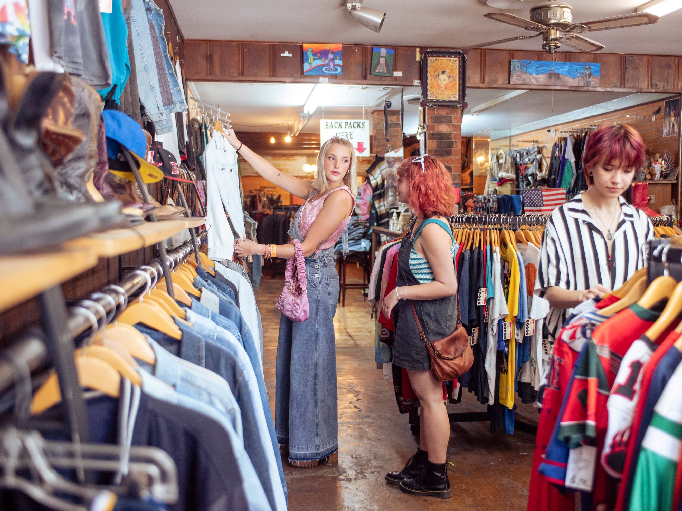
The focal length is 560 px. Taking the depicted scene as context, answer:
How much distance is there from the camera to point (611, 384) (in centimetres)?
104

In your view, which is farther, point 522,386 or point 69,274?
point 522,386

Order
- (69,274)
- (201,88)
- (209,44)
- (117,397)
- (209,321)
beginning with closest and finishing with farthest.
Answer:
1. (69,274)
2. (117,397)
3. (209,321)
4. (209,44)
5. (201,88)

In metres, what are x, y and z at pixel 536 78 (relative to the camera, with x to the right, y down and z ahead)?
(2.02, -1.83, 5.69)

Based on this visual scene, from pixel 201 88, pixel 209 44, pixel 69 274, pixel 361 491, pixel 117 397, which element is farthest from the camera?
pixel 201 88

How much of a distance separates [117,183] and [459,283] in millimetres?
2031

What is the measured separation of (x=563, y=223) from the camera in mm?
2011

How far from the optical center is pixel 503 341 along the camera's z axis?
2982 mm

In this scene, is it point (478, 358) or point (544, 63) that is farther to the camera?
point (544, 63)

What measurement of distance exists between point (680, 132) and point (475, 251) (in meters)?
4.36

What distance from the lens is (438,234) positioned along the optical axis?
242 centimetres

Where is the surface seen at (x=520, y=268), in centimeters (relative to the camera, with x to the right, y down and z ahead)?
(97, 7, 298)

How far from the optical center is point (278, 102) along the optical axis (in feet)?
25.7

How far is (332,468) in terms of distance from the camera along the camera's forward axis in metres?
2.92

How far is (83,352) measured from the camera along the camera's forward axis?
35.6 inches

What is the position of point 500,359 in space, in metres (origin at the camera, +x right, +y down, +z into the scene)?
(0.88, 0.58, 3.04)

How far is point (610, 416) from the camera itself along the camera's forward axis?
0.94m

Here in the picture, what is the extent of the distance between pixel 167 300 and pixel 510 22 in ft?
10.9

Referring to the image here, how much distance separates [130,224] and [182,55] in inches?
185

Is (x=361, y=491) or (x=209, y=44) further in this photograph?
(x=209, y=44)

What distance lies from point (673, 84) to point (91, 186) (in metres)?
6.46

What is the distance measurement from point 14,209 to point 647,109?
6.89 meters

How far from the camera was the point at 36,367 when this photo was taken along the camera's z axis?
2.48ft
